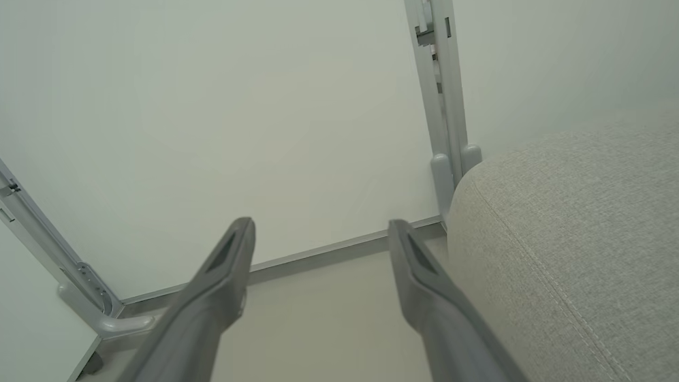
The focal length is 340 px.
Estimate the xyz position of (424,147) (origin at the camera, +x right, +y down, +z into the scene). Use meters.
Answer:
(0.179, -0.091, 0.720)

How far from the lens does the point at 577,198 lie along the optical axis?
12.68 inches

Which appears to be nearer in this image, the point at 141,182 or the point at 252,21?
the point at 252,21

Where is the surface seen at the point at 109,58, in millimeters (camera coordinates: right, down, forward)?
(-436, -254, 595)

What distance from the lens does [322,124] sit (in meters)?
0.69

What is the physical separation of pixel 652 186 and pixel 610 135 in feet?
0.36

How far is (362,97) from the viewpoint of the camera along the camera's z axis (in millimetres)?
666

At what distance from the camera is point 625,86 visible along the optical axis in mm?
676

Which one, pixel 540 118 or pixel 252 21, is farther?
pixel 540 118

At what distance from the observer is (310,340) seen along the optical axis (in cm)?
67.5

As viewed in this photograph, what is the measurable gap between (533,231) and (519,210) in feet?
0.11

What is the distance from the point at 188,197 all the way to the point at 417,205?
1.728 feet

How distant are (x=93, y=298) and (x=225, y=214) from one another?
1.437 feet

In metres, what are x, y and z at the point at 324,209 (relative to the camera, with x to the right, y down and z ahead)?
(-0.034, 0.043, 0.773)

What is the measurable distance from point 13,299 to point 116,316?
293 millimetres

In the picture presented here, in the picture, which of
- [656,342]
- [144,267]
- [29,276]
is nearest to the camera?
[656,342]

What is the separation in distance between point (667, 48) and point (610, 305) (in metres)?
0.68

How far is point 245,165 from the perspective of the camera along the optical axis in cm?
71.2

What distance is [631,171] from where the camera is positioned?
32.2cm

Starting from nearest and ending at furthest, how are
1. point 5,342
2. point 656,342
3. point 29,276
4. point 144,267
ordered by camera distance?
point 656,342 < point 5,342 < point 29,276 < point 144,267

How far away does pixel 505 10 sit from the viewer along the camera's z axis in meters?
0.61

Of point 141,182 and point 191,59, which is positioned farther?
point 141,182

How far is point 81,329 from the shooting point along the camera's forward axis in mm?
708
